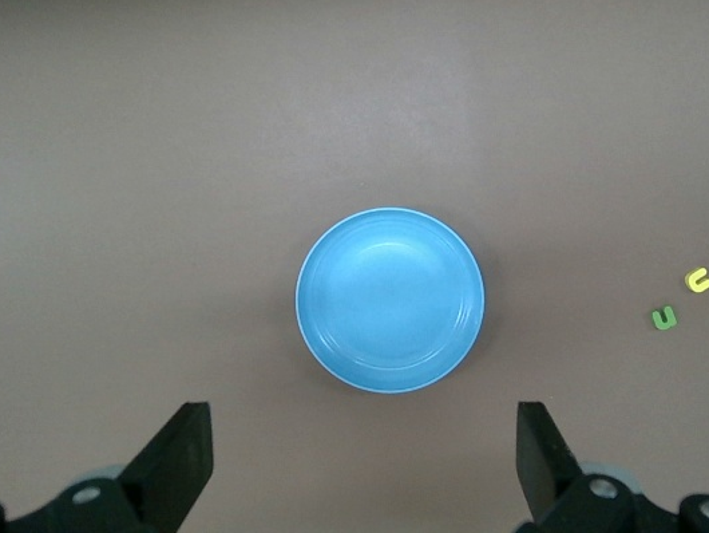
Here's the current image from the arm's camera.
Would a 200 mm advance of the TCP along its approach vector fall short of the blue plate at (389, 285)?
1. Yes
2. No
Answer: 1
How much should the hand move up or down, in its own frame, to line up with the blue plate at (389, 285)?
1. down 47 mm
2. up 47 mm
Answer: 1
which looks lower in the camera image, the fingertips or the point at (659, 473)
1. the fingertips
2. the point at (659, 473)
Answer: 2
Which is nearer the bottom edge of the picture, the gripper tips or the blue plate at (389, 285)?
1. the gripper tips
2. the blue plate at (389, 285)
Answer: 1
